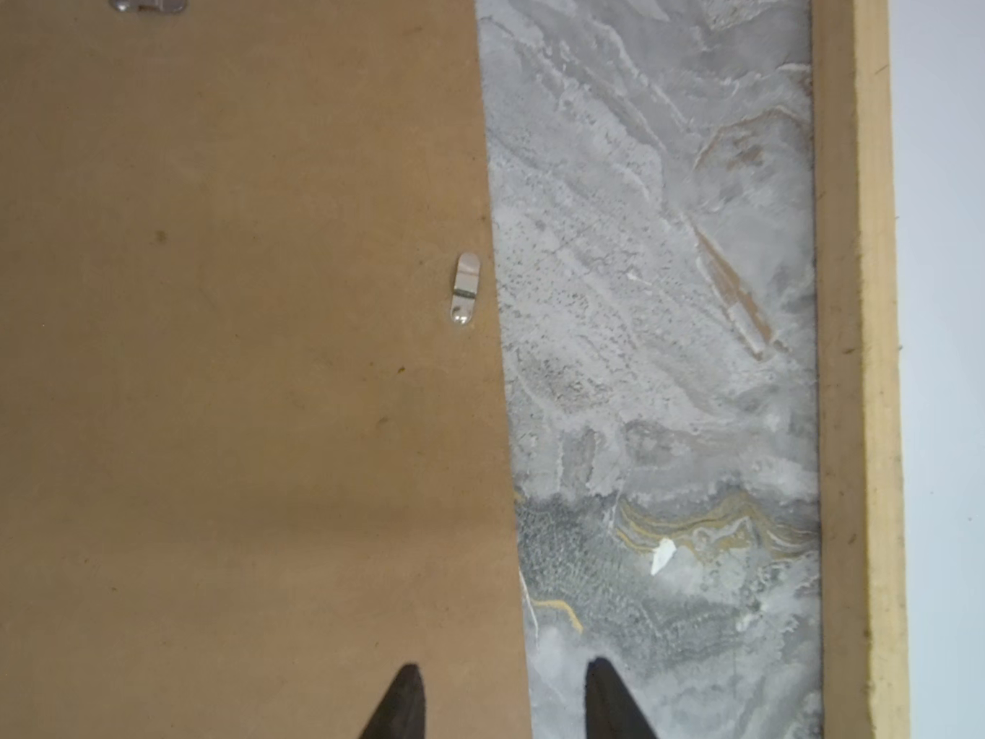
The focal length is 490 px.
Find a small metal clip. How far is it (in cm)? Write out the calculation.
Location: (467, 269)
Endpoints: (460, 324), (470, 253)
Apparent span = sqrt((470 - 460)^2 + (324 - 253)^2) = 72 px
Real span ≈ 2.3 cm
Distance = focal length * real span / apparent span = 490 * 2.3 / 72 = 15.7 cm
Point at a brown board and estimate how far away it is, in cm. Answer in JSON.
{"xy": [168, 486], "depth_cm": 15.0}
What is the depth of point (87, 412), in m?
0.148
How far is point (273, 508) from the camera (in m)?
0.153
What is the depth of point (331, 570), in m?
0.155
